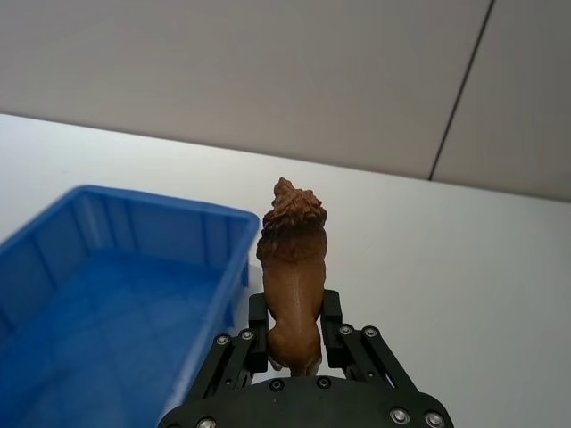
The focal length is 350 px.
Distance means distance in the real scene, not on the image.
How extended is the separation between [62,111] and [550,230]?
0.734 meters

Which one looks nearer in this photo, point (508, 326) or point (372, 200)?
point (508, 326)

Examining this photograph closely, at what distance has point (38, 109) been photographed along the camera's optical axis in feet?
1.894

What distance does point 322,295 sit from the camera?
16.3cm

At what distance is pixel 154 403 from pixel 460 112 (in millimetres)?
472

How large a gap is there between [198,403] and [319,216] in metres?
0.092

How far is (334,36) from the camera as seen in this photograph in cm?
43.6

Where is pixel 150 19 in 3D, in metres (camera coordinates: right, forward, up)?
(-0.178, 0.464, 0.261)

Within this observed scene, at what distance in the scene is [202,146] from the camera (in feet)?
1.789

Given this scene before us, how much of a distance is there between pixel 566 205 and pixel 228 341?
531 millimetres

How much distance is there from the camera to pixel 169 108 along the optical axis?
537mm

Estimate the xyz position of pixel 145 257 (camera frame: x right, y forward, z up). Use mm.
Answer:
(-136, 346, -42)

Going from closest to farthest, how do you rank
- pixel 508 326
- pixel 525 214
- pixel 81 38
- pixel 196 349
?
pixel 196 349 → pixel 508 326 → pixel 525 214 → pixel 81 38

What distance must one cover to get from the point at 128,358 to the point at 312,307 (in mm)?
182

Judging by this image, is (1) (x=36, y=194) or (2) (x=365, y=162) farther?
(2) (x=365, y=162)

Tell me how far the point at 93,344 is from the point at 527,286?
0.405 metres

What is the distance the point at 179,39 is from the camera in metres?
0.473

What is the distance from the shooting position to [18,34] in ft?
1.661

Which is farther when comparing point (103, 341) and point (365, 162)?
point (365, 162)

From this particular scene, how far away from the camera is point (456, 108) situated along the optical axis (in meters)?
0.459

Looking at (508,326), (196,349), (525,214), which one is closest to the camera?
(196,349)

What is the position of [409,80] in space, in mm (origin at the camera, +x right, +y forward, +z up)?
(162, 449, 172)

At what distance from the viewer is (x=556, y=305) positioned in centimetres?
33.7
